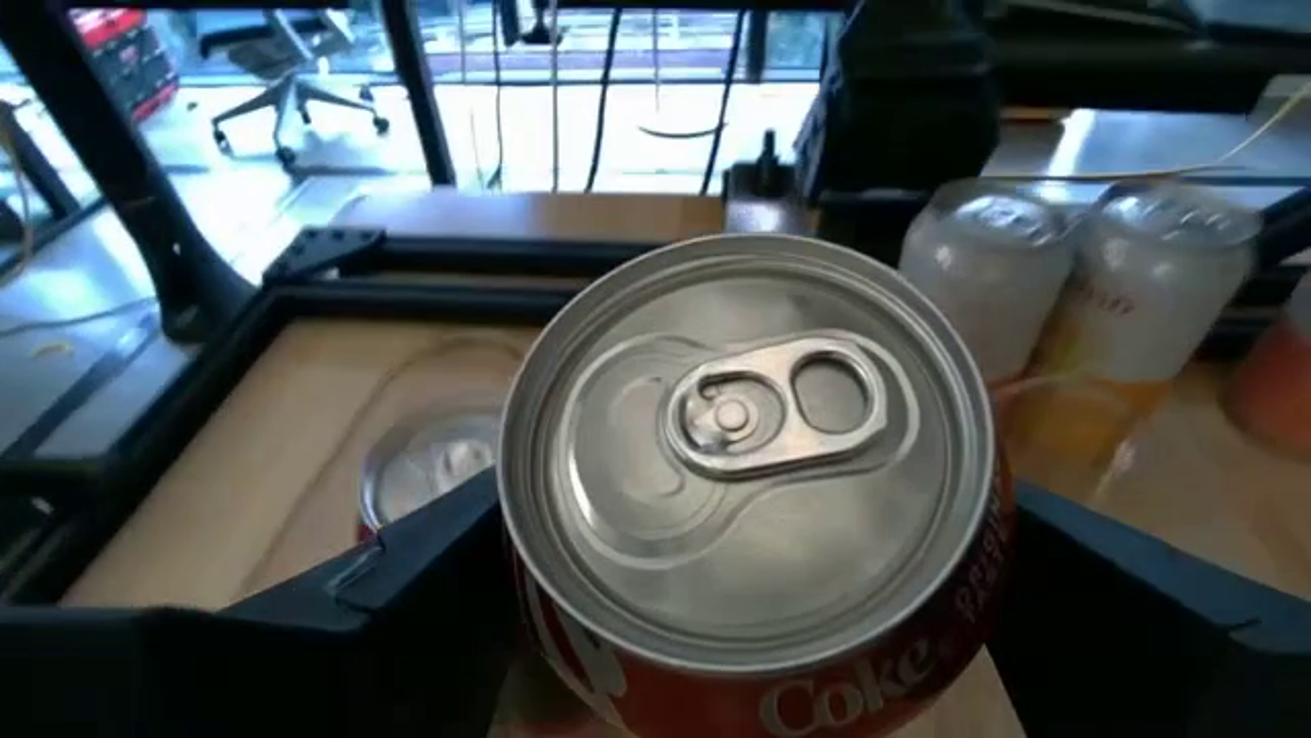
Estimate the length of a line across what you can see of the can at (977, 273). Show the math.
Physical span ≈ 6.1 cm
Endpoints: (906, 240), (1049, 307)
Span in pixels = √((1049 - 906)² + (307 - 240)²) = 158 px
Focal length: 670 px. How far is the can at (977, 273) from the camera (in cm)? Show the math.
Depth = focal length × physical span / span in pixels = 670 × 6.1 / 158 = 25.9 cm
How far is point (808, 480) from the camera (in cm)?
7.4
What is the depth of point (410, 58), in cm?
172.7
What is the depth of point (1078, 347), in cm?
28.8
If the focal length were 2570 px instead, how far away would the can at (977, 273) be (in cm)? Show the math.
Depth = focal length × physical span / span in pixels = 2570 × 6.1 / 158 = 99.2 cm
